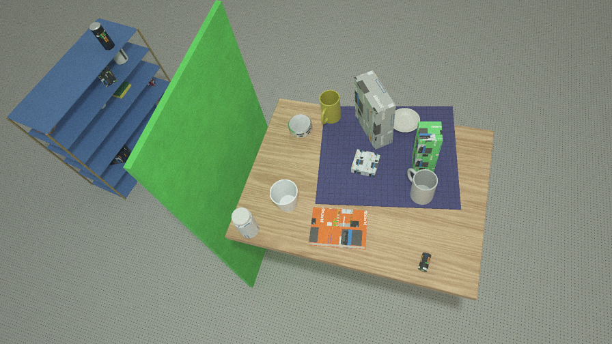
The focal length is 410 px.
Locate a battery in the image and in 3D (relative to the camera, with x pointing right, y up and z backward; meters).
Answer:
[424,262], at (0.340, -0.259, -1.176)

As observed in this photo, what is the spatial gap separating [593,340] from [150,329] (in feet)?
6.506

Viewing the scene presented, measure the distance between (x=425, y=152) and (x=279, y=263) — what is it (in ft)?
3.624

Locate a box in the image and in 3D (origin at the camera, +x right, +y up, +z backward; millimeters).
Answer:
(365, 163), at (197, 28, -1353)

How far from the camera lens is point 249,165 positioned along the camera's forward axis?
5.538 feet

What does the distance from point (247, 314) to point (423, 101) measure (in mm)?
1545

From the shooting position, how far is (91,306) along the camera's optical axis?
6.849ft

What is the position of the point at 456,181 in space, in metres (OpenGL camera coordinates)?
(0.480, -0.032, -1.308)

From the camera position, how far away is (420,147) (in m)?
1.200

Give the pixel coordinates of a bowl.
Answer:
(406, 120)

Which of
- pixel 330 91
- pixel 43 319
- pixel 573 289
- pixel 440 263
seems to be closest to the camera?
pixel 440 263

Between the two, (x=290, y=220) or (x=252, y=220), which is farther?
(x=290, y=220)

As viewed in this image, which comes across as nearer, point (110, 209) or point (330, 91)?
point (330, 91)

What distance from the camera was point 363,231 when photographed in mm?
1244

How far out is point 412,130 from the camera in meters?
1.397

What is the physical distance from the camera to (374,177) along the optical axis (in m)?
1.350

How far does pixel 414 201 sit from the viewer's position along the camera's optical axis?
1.289m

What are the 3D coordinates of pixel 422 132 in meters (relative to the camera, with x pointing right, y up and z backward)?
(0.335, 0.115, -1.182)

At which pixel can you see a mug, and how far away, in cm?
[423,182], 130.0 cm

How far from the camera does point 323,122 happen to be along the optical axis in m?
1.427

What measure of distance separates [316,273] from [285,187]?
0.833 m
